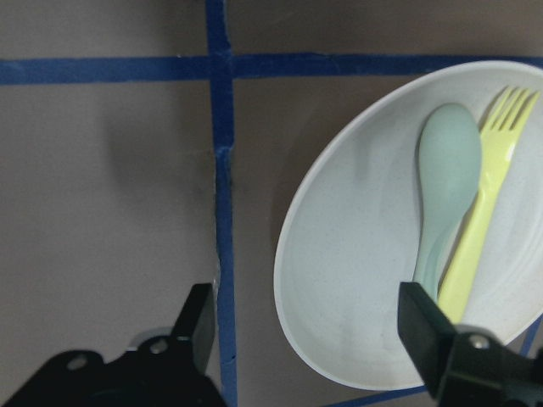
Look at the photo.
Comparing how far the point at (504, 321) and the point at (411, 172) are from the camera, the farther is the point at (504, 321).
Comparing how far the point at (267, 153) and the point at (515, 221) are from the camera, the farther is the point at (515, 221).
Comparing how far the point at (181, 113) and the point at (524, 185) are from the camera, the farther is the point at (524, 185).
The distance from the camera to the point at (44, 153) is 16.9 cm.
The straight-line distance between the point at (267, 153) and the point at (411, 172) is 8.3 cm.
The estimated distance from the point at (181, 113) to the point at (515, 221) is 21.8 cm.
